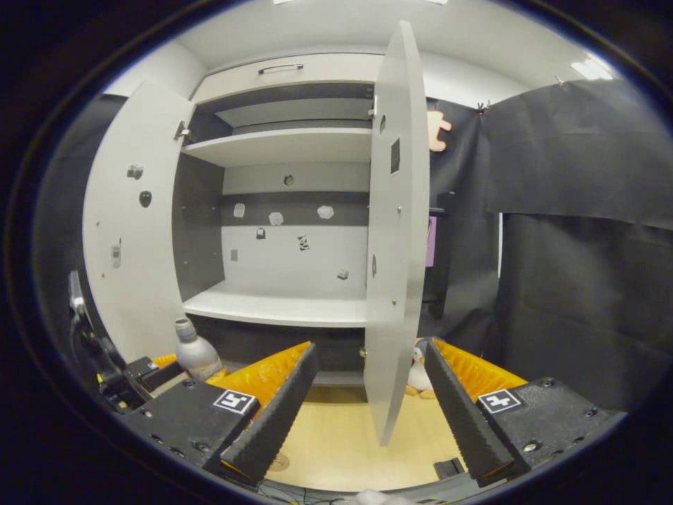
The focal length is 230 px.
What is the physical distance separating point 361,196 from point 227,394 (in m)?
0.68

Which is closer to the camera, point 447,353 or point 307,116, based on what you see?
point 447,353

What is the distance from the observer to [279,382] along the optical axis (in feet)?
0.32

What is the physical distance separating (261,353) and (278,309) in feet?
0.79

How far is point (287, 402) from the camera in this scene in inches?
3.31

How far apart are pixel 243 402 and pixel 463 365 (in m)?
0.11

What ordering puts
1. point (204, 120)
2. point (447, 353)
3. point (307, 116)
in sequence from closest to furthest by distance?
point (447, 353) → point (204, 120) → point (307, 116)

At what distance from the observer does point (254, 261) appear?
0.72 meters

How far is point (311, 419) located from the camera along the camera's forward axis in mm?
471

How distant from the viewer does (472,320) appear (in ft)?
3.26

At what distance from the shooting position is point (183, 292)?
48.0 cm

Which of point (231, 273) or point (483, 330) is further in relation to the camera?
point (483, 330)

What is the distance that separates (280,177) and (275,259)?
0.30m

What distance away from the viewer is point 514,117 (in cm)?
59.1

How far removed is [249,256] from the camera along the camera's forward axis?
72.2cm

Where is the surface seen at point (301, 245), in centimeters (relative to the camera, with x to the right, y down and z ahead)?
(-11.1, -2.7, 71.5)

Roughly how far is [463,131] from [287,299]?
115.5 cm

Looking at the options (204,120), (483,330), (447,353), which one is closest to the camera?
(447,353)

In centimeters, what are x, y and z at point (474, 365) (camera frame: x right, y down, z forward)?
(7.3, 7.0, 9.1)

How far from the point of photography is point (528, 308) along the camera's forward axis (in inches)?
25.88

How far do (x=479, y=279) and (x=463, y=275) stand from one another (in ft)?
0.33

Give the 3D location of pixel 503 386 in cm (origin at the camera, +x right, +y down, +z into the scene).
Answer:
(7.4, 7.1, 6.4)

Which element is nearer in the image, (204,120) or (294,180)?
(204,120)
